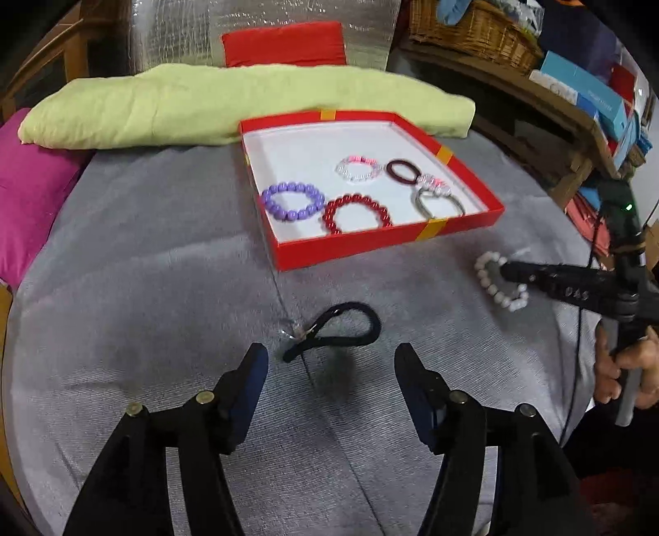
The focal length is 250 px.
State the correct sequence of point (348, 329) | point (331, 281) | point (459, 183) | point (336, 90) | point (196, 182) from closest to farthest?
point (348, 329) → point (331, 281) → point (196, 182) → point (459, 183) → point (336, 90)

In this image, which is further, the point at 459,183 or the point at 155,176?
the point at 459,183

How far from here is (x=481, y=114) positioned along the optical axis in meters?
0.71

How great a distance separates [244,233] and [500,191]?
1.295 feet

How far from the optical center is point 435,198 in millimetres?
261

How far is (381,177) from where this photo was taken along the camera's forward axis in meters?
0.27

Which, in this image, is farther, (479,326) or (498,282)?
(498,282)

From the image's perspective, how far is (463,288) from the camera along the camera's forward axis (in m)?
0.19

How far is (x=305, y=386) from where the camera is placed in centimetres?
14.0

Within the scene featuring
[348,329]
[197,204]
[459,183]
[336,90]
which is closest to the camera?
[348,329]

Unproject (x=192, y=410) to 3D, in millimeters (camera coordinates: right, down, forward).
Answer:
(-45, 41, 66)

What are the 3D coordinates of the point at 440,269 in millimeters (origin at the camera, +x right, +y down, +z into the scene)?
(97, -12, 203)

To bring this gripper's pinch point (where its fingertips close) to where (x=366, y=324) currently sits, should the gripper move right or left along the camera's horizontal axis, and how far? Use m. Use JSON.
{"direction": "right", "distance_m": 0.025}

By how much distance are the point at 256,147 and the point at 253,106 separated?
0.08 meters

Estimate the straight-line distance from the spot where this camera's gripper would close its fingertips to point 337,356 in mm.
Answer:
26

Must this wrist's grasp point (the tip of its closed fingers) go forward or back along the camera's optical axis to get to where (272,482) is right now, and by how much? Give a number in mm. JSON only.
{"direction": "back", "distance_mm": 26}

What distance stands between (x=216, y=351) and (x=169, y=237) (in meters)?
0.12

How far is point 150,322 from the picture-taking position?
0.489 ft

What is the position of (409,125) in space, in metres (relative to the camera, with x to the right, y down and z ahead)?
(0.131, -0.258, 0.341)

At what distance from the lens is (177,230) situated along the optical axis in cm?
20.2

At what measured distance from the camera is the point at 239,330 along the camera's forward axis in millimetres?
156

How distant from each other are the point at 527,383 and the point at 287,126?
427 millimetres

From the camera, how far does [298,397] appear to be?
136 mm

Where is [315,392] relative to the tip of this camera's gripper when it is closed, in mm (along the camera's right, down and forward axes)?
(-8, 29, 8)

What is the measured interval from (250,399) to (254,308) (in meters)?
0.09

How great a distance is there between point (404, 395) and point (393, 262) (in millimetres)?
127

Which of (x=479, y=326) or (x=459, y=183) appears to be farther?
(x=459, y=183)
